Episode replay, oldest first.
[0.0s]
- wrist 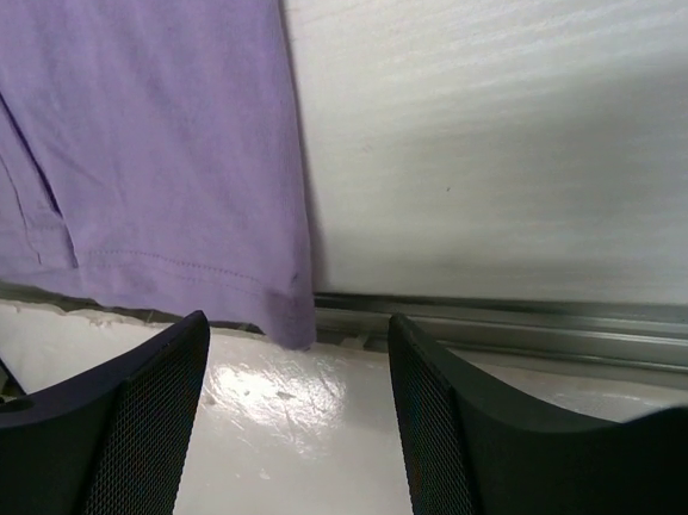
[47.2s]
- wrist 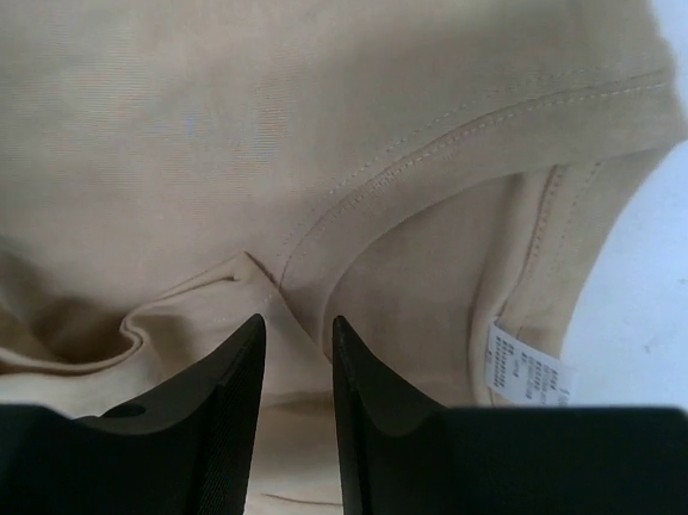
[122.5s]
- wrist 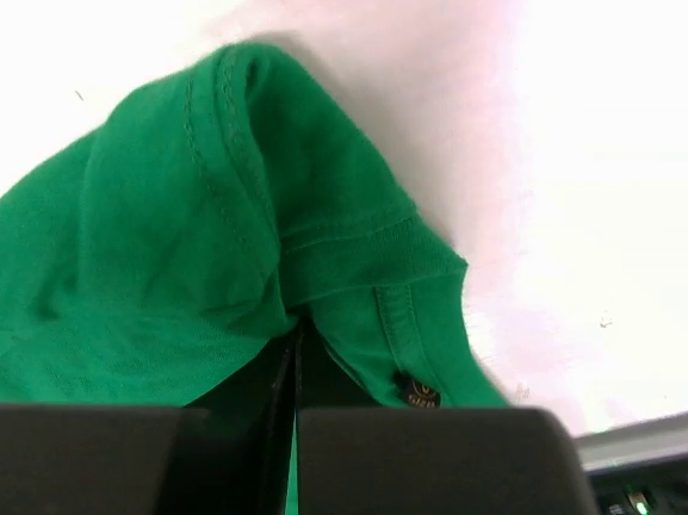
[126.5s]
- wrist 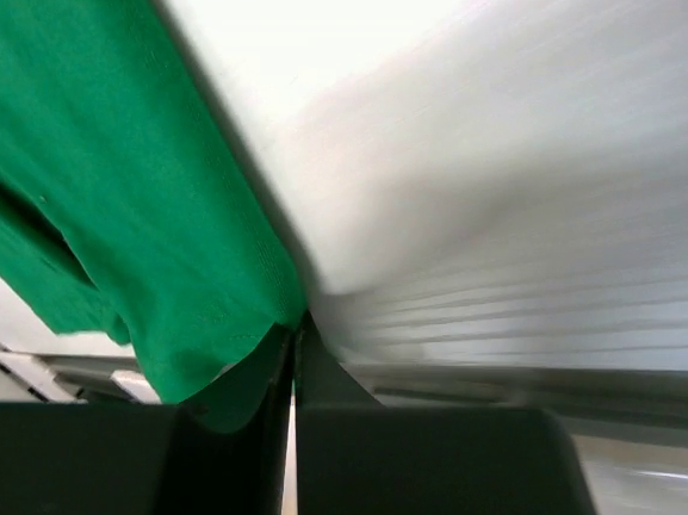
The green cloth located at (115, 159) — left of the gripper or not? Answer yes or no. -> yes
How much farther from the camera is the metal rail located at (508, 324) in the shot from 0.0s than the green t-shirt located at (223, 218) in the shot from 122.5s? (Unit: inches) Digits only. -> 1.7
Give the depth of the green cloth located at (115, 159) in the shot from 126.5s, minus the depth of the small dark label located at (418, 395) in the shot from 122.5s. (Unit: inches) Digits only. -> -1.6
